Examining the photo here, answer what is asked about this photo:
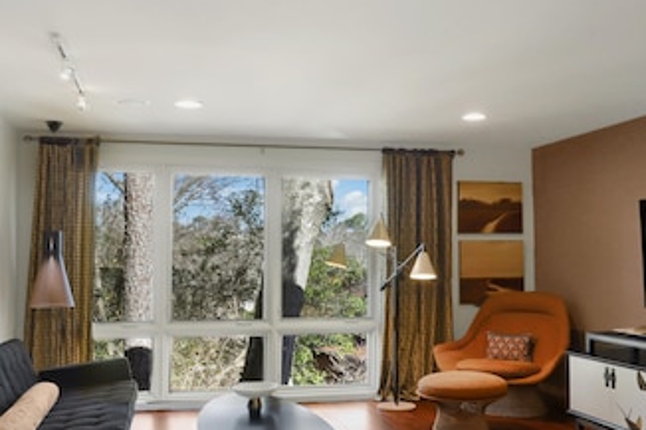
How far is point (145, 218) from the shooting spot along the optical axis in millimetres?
6194

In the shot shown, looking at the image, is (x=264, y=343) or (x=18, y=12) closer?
(x=18, y=12)

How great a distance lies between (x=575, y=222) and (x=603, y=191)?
0.47 metres

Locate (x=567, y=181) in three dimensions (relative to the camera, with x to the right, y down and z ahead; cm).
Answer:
(215, -29, 604)

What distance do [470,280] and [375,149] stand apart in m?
1.50

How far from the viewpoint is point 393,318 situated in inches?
248

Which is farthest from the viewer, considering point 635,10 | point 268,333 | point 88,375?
point 268,333

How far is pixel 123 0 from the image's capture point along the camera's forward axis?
297 cm

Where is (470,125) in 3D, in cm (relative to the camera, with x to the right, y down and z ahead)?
(118, -71, 556)

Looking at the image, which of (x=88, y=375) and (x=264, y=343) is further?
(x=264, y=343)

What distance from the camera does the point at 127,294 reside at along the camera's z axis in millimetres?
6114

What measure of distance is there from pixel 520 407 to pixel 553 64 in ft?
9.97

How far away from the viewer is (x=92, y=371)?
16.4 ft

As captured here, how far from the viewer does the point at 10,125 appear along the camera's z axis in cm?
569

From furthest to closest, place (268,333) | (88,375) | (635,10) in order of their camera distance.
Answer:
(268,333), (88,375), (635,10)

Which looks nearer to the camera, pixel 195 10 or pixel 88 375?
pixel 195 10

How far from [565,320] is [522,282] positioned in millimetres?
964

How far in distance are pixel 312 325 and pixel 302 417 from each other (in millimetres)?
2070

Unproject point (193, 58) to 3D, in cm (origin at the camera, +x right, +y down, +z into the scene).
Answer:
(-67, -82, 380)

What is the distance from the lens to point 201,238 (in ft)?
20.6

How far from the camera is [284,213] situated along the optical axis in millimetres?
6381

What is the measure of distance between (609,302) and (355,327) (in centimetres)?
224

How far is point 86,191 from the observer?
5.89 meters
